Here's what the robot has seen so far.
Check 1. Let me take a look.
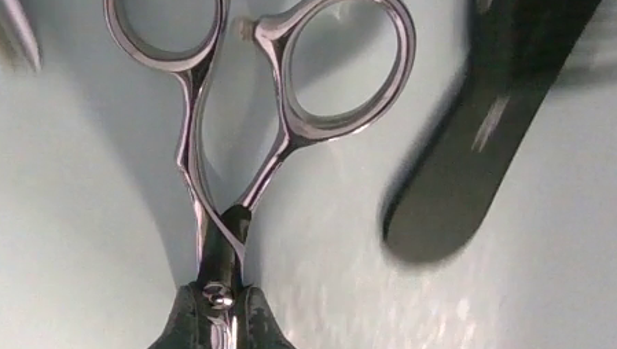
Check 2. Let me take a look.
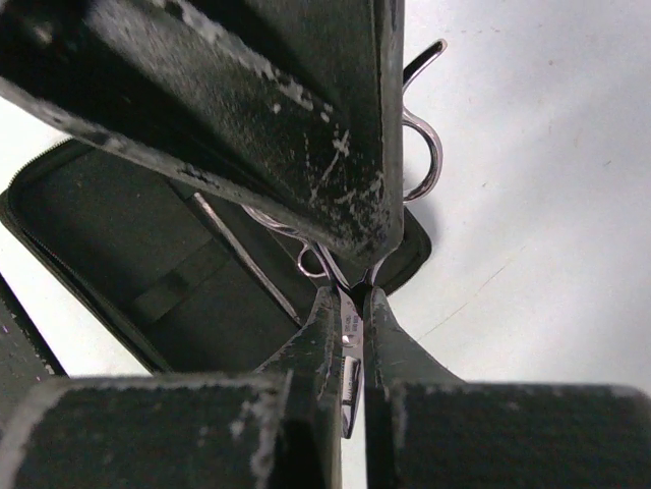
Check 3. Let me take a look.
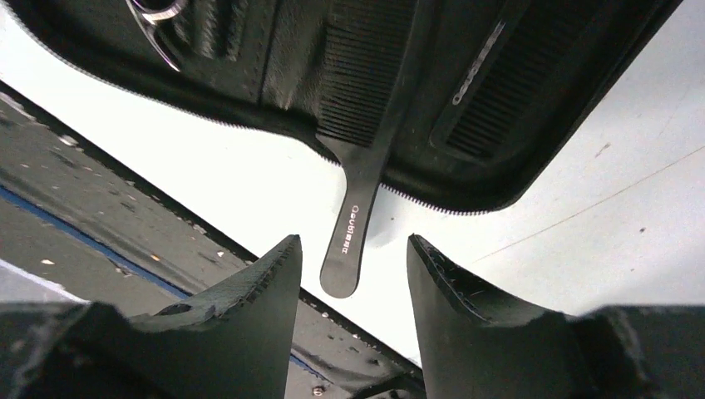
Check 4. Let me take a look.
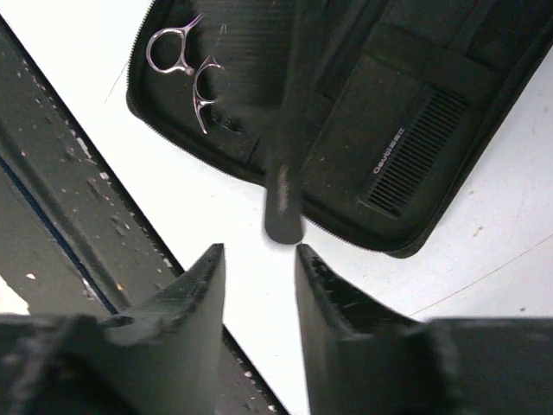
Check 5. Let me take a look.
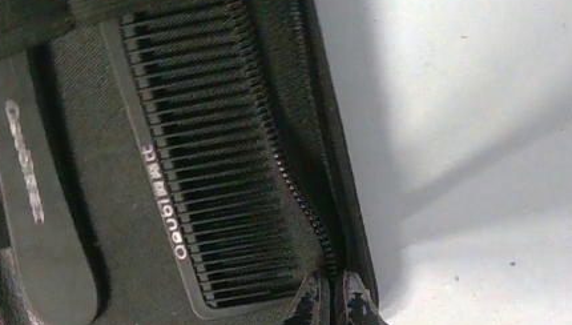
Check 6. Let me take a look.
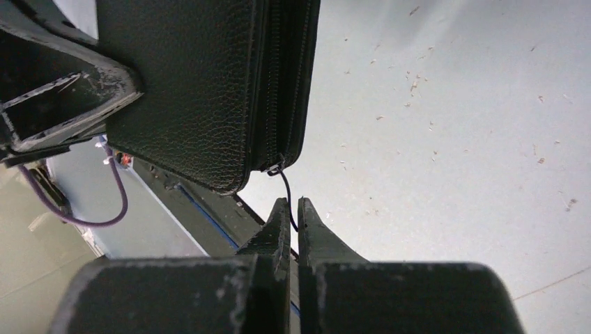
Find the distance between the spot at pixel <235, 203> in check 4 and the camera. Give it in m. 0.26
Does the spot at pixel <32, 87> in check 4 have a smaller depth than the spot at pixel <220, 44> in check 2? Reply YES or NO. NO.
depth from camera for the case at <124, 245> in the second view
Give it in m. 0.30
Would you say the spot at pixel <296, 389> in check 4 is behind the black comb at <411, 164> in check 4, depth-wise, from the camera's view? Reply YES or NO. YES.
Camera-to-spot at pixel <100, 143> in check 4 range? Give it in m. 0.26
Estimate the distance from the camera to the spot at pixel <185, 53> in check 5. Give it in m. 0.13
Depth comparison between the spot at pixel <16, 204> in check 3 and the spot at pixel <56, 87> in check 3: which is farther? spot at pixel <16, 204> in check 3
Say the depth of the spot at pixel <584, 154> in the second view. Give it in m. 0.37
